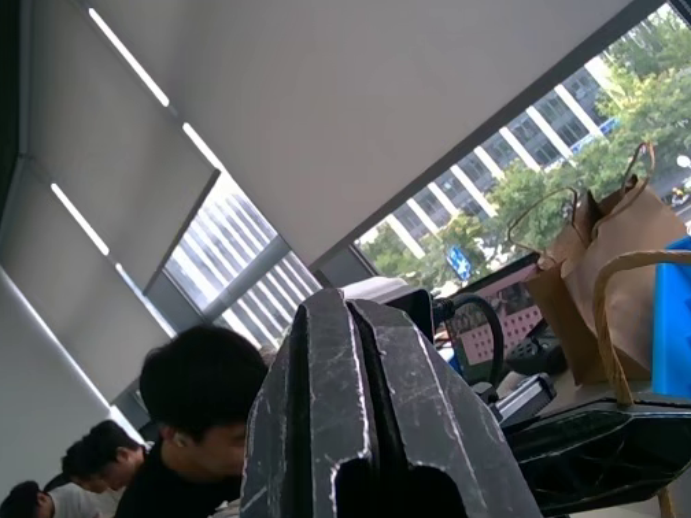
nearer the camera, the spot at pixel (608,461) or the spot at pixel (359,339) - The spot at pixel (359,339)
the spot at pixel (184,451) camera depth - 864 mm
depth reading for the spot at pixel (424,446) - 62 mm
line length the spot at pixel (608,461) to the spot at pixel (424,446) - 129 mm
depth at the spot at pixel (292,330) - 81 mm
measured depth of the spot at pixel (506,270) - 941 mm
